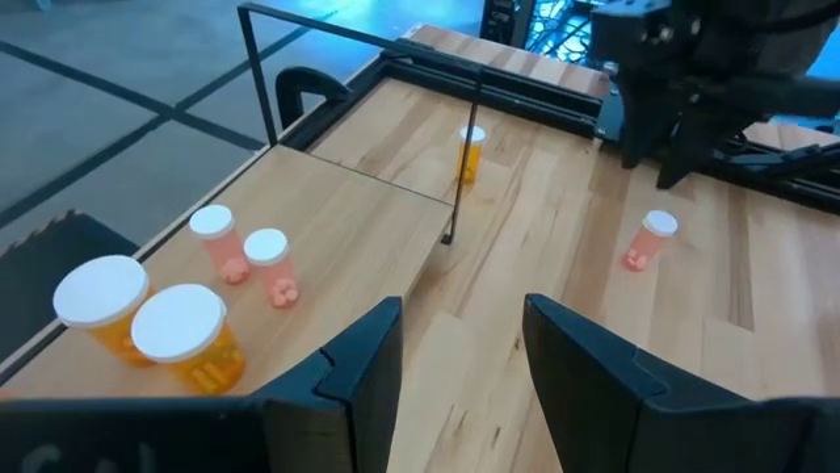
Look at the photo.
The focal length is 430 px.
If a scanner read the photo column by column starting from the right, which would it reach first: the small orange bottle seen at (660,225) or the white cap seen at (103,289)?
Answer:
The small orange bottle.
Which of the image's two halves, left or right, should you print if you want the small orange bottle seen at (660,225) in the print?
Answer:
Right.
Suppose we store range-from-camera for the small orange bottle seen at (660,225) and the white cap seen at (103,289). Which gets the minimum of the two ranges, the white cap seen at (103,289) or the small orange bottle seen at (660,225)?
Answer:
The white cap.
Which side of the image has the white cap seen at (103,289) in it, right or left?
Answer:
Left.
